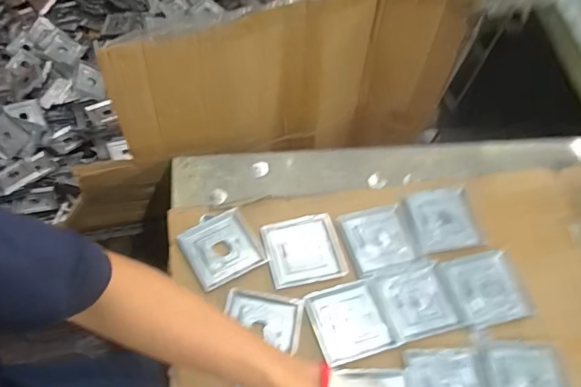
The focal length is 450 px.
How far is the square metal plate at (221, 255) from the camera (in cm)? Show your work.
Edge pixels: (204, 215), (240, 276)
True size ≈ 9.4 cm
Apparent size = √((240 − 204)² + (276 − 215)²) = 71 px
Distance = focal length × true size / apparent size = 450 × 9.4 / 71 = 59.6 cm
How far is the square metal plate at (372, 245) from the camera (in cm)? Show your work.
Edge pixels: (346, 248), (407, 227)
True size ≈ 8.5 cm
Apparent size = √((407 − 346)² + (248 − 227)²) = 65 px
Distance = focal length × true size / apparent size = 450 × 8.5 / 65 = 58.8 cm
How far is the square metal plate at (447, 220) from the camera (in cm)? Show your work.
Edge pixels: (431, 189), (452, 250)
True size ≈ 8.8 cm
Apparent size = √((452 − 431)² + (250 − 189)²) = 65 px
Distance = focal length × true size / apparent size = 450 × 8.8 / 65 = 60.9 cm
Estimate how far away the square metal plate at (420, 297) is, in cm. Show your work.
Edge pixels: (399, 267), (429, 336)
True size ≈ 9.4 cm
Apparent size = √((429 − 399)² + (336 − 267)²) = 75 px
Distance = focal length × true size / apparent size = 450 × 9.4 / 75 = 56.4 cm
